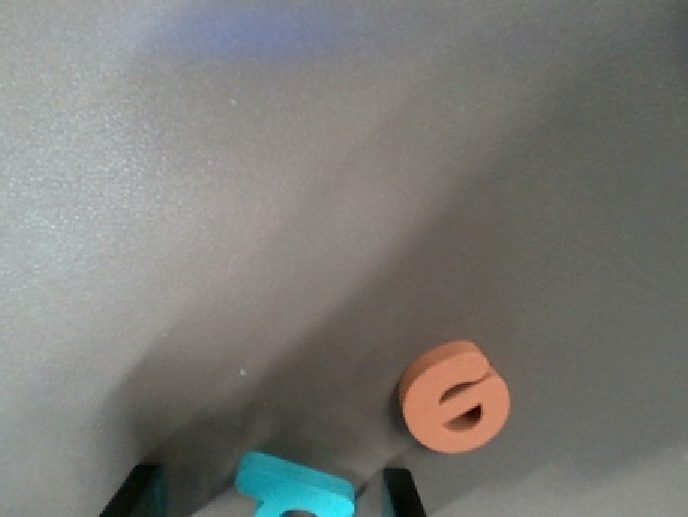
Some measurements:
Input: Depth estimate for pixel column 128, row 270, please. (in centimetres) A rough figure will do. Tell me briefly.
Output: 13 cm, roughly.
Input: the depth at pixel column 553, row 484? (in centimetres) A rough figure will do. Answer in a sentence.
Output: That's 16 cm.
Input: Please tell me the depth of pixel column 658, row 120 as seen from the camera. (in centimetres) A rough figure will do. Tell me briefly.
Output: Approximately 13 cm.
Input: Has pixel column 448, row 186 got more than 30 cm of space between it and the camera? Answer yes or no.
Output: No.
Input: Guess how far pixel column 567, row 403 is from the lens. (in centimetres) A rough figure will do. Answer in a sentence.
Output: It's 15 cm away.
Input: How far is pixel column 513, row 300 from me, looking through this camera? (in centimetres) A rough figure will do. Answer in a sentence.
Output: It's about 14 cm away.
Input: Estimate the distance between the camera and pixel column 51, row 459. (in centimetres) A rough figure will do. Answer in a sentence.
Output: I'd estimate 14 cm.
